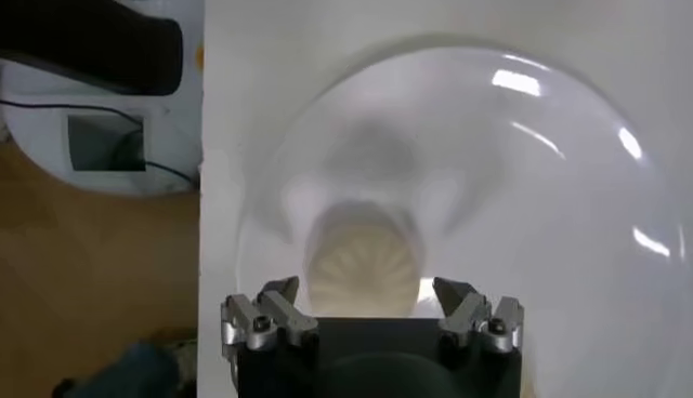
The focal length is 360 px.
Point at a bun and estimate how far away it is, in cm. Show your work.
Position in the image: (365, 262)
Opposite edges: (309, 269), (417, 269)
Apparent size = 417 − 309 = 108 px
Actual size ≈ 8.0 cm
Distance from the camera = focal length × actual size / apparent size = 360 × 8.0 / 108 = 26.7 cm
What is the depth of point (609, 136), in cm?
25.1
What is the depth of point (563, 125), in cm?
25.6
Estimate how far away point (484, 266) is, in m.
0.267
